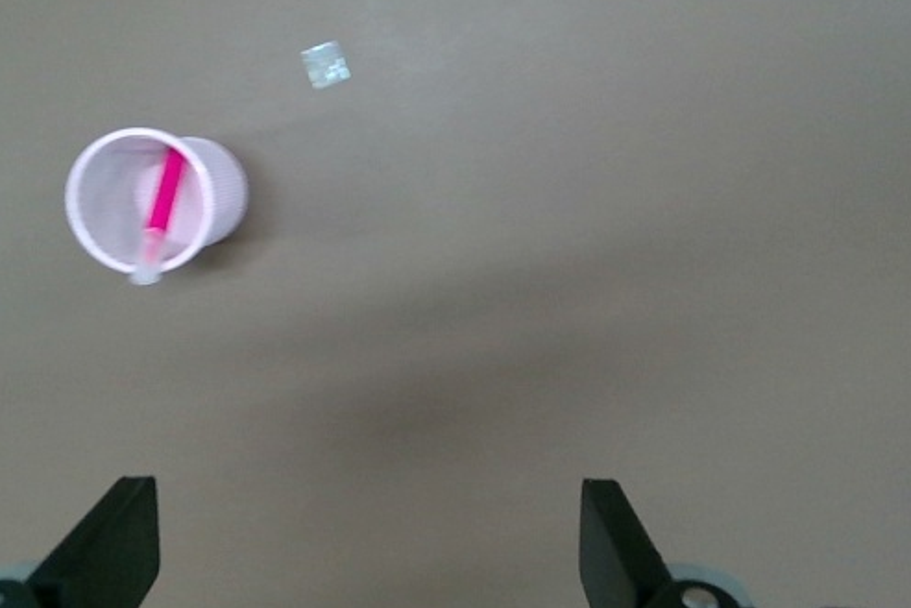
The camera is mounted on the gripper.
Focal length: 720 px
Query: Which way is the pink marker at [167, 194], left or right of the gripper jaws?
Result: left
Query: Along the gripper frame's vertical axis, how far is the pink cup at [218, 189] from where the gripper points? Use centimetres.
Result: up: 5.8 cm
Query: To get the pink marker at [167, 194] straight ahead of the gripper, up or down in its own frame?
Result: up
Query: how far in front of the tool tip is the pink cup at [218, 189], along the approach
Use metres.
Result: 0.307 m
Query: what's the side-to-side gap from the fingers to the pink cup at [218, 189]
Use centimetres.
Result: left: 11.9 cm
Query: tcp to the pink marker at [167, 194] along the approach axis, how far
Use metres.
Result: 0.298 m
